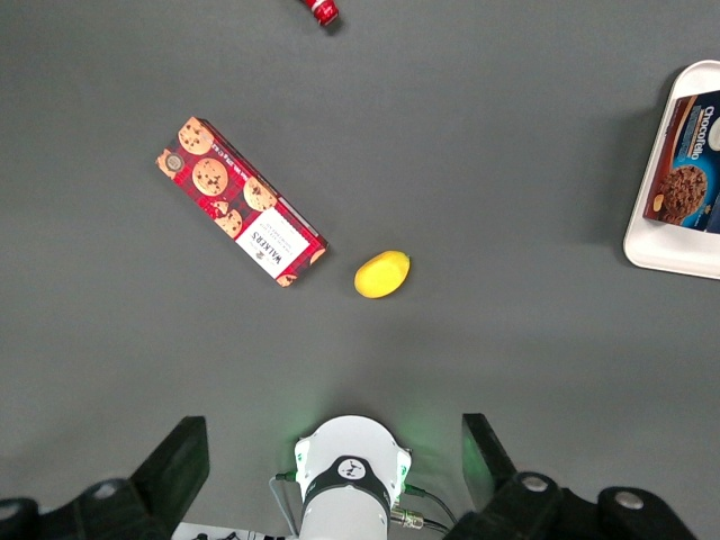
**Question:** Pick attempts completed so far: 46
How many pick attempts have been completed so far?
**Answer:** So far, 46 pick attempts have been completed.

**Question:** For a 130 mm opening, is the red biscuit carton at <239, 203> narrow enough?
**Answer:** yes

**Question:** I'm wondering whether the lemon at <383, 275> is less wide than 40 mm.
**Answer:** no

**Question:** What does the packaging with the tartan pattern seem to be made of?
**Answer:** It seems to be made of thin cardboard.

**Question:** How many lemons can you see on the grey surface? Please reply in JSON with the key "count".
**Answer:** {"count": 1}

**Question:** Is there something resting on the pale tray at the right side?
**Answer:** Yes, there is.

